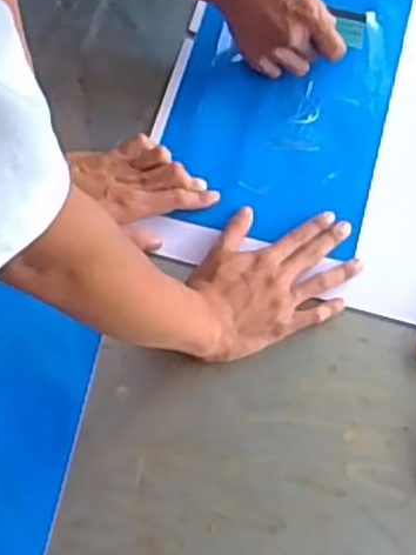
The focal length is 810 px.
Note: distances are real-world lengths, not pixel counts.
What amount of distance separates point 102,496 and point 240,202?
0.944 feet

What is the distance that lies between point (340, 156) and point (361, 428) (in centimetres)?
25.2

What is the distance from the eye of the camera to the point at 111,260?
0.45 meters

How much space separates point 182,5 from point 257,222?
0.26 meters

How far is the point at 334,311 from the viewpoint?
696 millimetres

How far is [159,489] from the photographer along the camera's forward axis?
632 millimetres

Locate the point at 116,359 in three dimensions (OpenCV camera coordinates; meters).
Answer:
(-0.078, 0.069, 0.681)

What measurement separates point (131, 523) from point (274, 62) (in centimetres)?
43.1

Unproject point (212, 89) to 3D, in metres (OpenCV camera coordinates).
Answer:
(0.003, -0.182, 0.795)

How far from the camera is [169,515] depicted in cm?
62.2

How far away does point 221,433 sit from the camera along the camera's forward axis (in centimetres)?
65.5

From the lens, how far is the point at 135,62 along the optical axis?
0.81 metres

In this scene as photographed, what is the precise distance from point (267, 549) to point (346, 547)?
0.06 meters

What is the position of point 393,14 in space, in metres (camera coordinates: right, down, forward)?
(0.187, -0.266, 0.840)

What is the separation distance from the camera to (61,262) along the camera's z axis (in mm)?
427

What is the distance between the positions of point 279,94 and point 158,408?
327 mm

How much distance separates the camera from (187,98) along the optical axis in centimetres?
79.4

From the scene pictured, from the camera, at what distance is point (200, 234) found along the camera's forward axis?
2.386 feet
